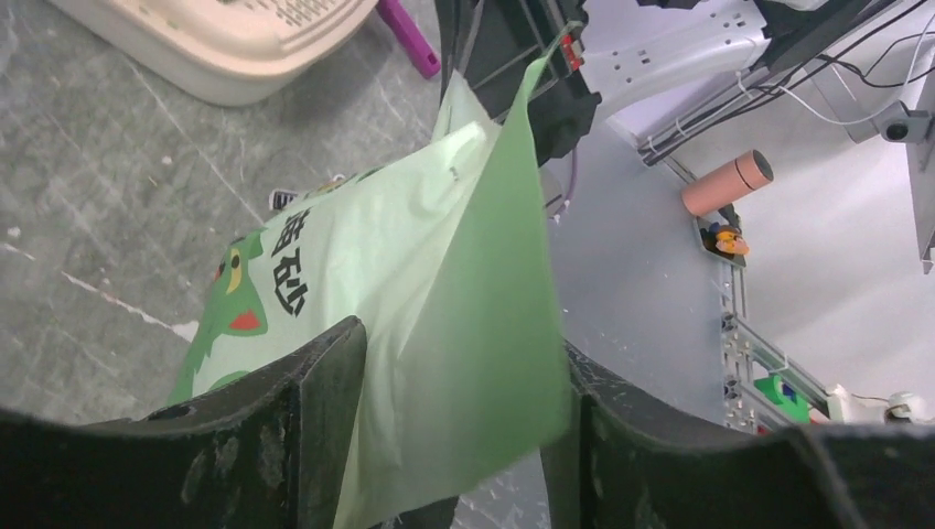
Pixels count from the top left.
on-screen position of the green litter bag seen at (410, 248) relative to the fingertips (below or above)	above
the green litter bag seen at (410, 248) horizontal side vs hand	left
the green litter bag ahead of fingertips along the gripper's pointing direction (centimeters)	2.7
